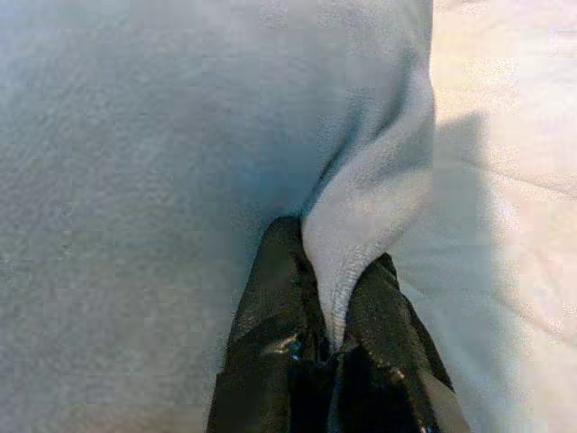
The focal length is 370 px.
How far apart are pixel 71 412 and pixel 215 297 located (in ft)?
0.102

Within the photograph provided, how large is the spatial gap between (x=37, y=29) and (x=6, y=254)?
0.148 feet

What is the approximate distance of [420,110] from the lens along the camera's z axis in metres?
0.101

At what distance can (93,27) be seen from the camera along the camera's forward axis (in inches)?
2.91

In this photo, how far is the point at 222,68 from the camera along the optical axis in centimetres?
8.0

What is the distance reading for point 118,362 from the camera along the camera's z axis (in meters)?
0.066

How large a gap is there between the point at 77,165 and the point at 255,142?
3.6 centimetres

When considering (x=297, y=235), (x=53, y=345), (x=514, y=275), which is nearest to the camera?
(x=53, y=345)

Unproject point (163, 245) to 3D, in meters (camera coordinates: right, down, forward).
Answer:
(-0.025, 0.006, 0.071)

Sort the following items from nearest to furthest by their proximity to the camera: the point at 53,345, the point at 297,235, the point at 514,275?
1. the point at 53,345
2. the point at 297,235
3. the point at 514,275

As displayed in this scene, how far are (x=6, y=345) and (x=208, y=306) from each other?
0.035 metres

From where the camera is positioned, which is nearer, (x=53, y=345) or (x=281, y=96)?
(x=53, y=345)

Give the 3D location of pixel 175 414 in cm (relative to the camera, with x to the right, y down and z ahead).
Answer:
(-2.1, 3.7, 6.6)

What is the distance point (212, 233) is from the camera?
78mm

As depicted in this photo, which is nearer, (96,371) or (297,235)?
(96,371)

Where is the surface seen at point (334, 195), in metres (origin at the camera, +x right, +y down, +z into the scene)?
(0.011, -0.004, 0.088)

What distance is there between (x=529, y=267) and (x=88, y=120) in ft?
0.828

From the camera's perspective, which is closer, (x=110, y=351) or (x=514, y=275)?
(x=110, y=351)

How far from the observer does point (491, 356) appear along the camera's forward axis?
0.204m

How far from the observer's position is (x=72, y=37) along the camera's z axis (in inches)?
2.87

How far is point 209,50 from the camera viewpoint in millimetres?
80

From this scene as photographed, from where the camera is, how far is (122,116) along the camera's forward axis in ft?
0.235

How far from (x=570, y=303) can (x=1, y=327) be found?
253 mm
